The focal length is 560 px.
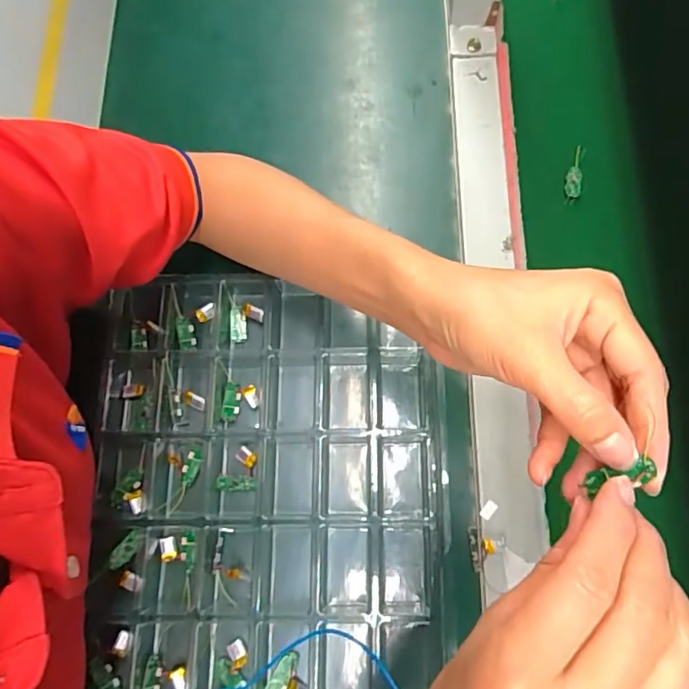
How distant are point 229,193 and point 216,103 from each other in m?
0.160

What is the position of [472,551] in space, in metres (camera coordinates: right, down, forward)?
(0.084, 0.135, 0.364)

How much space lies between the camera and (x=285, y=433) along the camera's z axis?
1.323ft

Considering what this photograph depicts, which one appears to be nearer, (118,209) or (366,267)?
(366,267)

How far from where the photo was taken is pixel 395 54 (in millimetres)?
486

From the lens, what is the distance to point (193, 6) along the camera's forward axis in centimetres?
51.5

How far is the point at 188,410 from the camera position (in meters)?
0.412

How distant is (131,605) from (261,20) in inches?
18.85

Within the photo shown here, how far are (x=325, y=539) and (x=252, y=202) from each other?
9.02 inches

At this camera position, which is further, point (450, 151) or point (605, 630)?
point (450, 151)

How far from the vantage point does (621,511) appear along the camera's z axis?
0.641 ft

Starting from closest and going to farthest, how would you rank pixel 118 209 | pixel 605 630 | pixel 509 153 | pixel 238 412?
pixel 605 630 < pixel 118 209 < pixel 238 412 < pixel 509 153

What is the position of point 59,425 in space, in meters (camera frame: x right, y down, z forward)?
(-0.154, 0.044, 0.314)

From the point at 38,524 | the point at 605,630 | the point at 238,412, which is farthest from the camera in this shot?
the point at 238,412

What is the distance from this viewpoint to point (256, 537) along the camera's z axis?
15.38 inches

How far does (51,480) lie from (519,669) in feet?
0.653

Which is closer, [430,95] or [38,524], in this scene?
[38,524]

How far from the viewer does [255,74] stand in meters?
0.482

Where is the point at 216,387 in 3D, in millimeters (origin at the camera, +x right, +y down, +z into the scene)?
(-92, 31, 411)

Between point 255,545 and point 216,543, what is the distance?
0.026m

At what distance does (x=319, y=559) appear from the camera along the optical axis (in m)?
0.385

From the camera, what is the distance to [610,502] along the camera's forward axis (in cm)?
19.8

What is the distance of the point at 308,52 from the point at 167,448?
349mm
